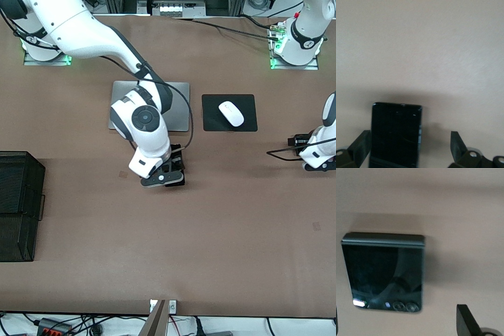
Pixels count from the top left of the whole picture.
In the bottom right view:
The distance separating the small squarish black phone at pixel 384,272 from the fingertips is 3.3 cm.
